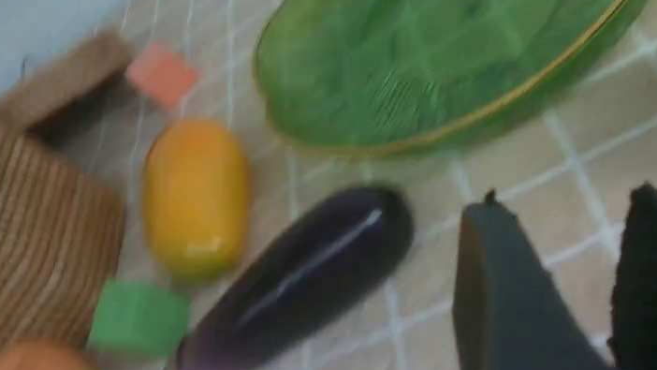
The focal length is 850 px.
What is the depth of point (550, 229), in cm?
33.7
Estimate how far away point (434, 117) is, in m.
0.410
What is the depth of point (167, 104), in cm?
60.0
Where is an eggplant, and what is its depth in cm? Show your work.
Position in the image: (301, 271)
Opposite edges: (261, 253), (323, 327)
Apparent size = sqrt((323 - 261)^2 + (327 - 253)^2) = 97 px
Physical size ≈ 4.2 cm
Depth = focal length * physical size / apparent size = 850 * 4.2 / 97 = 36.8 cm
